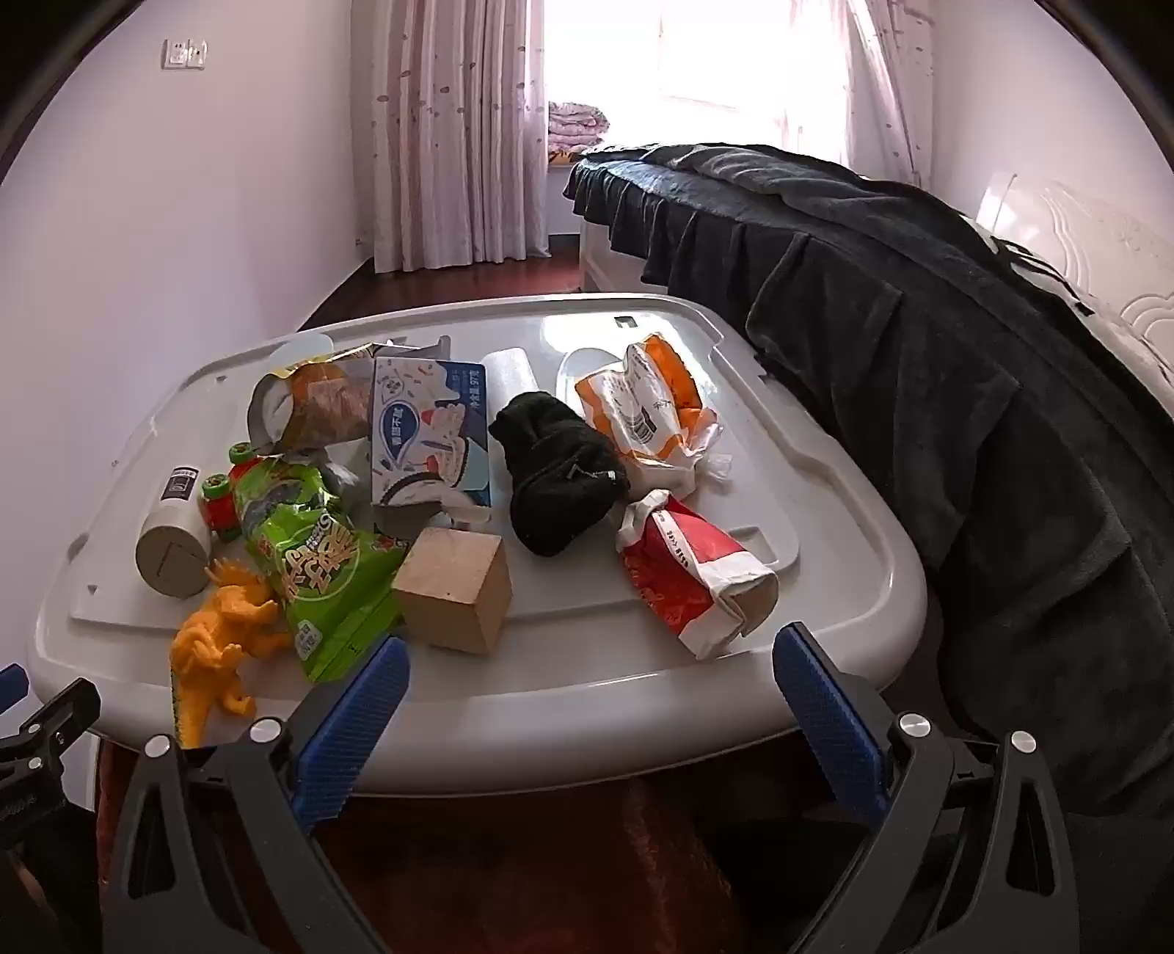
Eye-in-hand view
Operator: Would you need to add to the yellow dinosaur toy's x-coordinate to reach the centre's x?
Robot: yes
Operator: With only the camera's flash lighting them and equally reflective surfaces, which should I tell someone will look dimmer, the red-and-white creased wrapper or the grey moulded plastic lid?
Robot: the grey moulded plastic lid
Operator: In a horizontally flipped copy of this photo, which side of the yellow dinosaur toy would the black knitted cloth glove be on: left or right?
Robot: left
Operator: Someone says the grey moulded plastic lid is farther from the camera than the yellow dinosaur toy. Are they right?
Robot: yes
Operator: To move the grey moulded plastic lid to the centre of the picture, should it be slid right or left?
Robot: left
